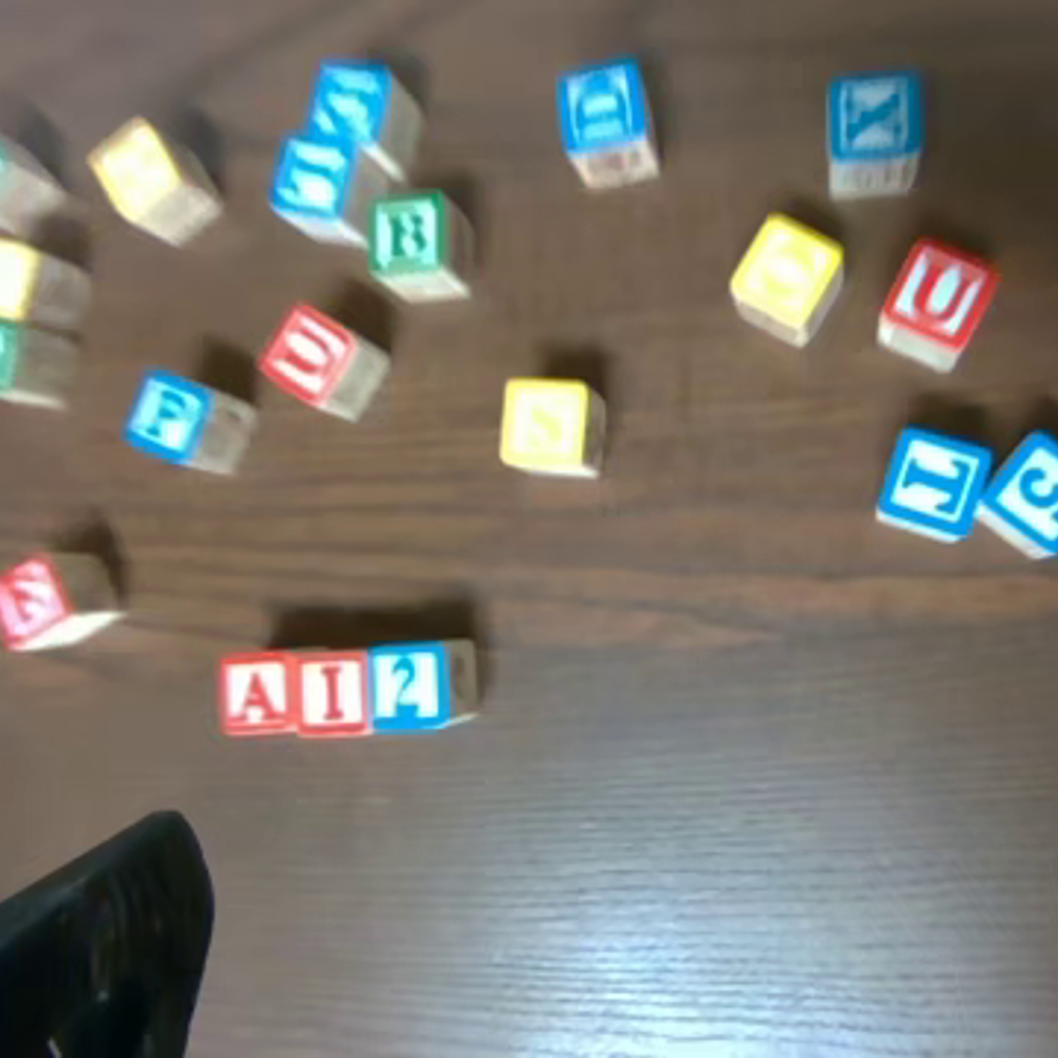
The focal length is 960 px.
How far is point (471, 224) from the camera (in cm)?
38.1
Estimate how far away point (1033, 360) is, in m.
0.340
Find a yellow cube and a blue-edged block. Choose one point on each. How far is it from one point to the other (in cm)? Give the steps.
Yellow cube: pixel (786, 280), depth: about 32.9 cm
Blue-edged block: pixel (938, 468), depth: about 31.4 cm
Offset across the image: about 8.2 cm
Depth offset = 32.9 - 31.4 = 1.5 cm
Straight-line distance = sqrt(offset across the image^2 + depth offset^2) = sqrt(8.2^2 + 1.5^2) = 8.3 cm
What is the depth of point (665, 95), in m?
0.374
